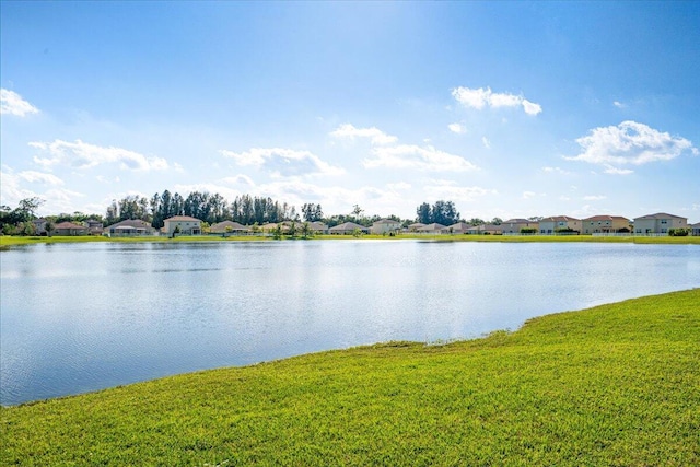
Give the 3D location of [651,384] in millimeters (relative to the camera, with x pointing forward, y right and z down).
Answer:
(6895, 4620, 2314)

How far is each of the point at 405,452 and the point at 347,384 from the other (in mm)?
2460

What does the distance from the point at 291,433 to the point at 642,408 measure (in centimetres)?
476

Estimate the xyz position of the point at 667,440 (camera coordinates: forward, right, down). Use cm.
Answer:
(532, 376, 245)

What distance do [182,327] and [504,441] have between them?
12.3 m

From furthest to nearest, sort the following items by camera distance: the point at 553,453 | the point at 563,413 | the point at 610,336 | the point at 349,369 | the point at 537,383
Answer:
the point at 610,336, the point at 349,369, the point at 537,383, the point at 563,413, the point at 553,453

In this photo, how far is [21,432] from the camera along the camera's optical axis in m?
6.45

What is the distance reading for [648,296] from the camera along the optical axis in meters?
18.4

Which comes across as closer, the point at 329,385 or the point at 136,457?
the point at 136,457

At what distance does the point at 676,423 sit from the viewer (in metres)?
5.68

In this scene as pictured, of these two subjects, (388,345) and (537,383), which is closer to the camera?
(537,383)

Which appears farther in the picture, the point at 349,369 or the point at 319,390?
the point at 349,369

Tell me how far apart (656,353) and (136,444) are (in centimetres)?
894

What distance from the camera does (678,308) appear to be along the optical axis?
14.0 metres

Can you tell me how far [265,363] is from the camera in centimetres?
1044

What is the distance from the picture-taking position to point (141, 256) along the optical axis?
1893 inches

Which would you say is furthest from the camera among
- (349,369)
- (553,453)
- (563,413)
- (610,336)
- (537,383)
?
(610,336)

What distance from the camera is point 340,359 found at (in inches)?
402

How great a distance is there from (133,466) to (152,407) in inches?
74.1

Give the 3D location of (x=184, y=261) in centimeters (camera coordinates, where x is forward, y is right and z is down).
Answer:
(4106, -1513, 260)

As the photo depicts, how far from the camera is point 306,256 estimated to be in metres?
47.9

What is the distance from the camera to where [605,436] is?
18.0ft

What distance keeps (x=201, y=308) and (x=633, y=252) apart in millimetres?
50198
